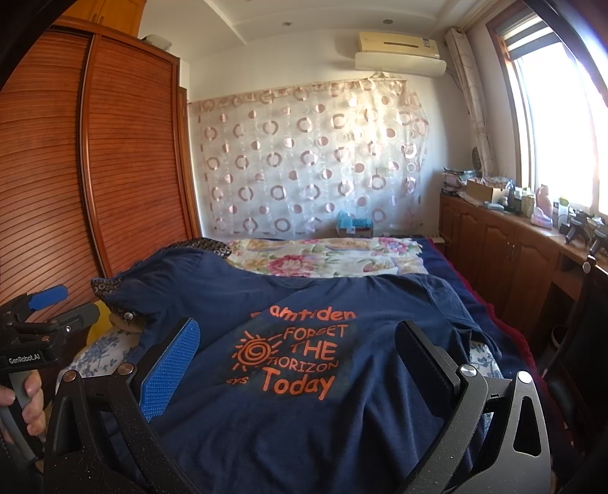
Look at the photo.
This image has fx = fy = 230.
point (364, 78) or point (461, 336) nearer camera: Point (461, 336)
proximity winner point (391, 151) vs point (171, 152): Point (171, 152)
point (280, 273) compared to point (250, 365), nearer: Point (250, 365)
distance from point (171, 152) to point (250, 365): 135.0 cm
